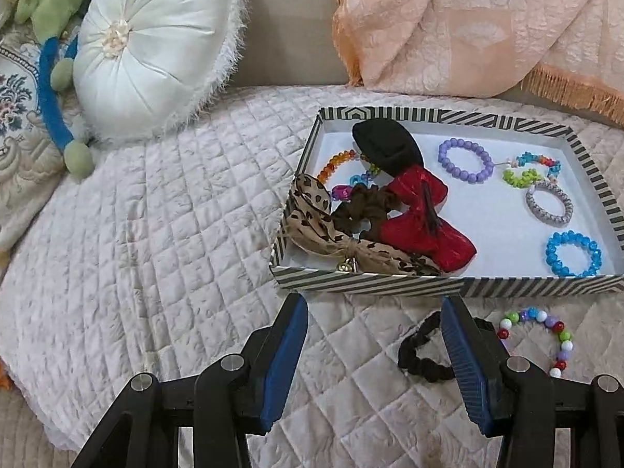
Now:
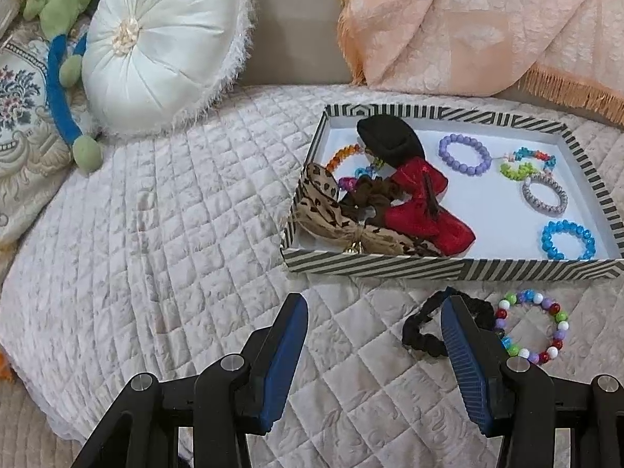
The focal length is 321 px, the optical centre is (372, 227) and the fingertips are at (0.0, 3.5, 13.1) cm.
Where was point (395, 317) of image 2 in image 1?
[390, 338]
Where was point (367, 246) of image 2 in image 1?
[361, 262]
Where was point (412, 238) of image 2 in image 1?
[409, 253]
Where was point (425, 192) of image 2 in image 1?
[423, 204]
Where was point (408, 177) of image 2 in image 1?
[406, 187]
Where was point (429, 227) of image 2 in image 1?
[427, 241]
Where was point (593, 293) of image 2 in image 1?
[598, 308]
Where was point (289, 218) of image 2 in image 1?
[279, 233]
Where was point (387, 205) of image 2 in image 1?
[383, 218]
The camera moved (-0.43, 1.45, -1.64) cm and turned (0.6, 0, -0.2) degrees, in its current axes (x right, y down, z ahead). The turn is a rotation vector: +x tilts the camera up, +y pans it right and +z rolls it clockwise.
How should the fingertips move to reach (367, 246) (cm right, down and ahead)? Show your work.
In image 1: (361, 262)
Lens distortion: small
With the camera's turn undone = (361, 262) rotated by (-0.6, 0, 0.2) degrees = (361, 265)
Parallax in y = 265 − 246 = 19 px
Pixels from centre = 265 − 227 = 38 px
Depth = (focal length × move down − pixels from centre × move ahead) ÷ parallax = (321 × 1.45 − 38 × (-1.64)) ÷ 19 = (465.45 − (-62.32)) ÷ 19 = 527.77 ÷ 19 = 27.8 cm
Right of the camera = (x − centre x) × depth ÷ focal length = (367 − 372) × 27.8 ÷ 321 = -0.4 cm
Down from the camera = (y − centre y) × depth ÷ focal length = (246 − 227) × 27.8 ÷ 321 = 1.6 cm
Offset = (right, down, depth) − fingertips = (-0.4, 1.6, 27.8) − (0.0, 3.5, 13.1) = (-0.4, -1.9, 14.7) cm
Between the fingers? no
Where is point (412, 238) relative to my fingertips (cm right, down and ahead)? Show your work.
In image 1: (409, 253)
Lens distortion: small
With the camera's turn undone = (409, 253) rotated by (-0.6, 0, 0.2) degrees = (409, 257)
Parallax in y = 257 − 238 = 19 px
Pixels from centre = 257 − 227 = 30 px
Depth = (focal length × move down − pixels from centre × move ahead) ÷ parallax = (321 × 1.45 − 30 × (-1.64)) ÷ 19 = (465.45 − (-49.2)) ÷ 19 = 514.65 ÷ 19 = 27.1 cm
Right of the camera = (x − centre x) × depth ÷ focal length = (412 − 372) × 27.1 ÷ 321 = 3.4 cm
Down from the camera = (y − centre y) × depth ÷ focal length = (238 − 227) × 27.1 ÷ 321 = 0.9 cm
Offset = (right, down, depth) − fingertips = (3.4, 0.9, 27.1) − (0.0, 3.5, 13.1) = (3.4, -2.6, 14.0) cm
Between the fingers? no
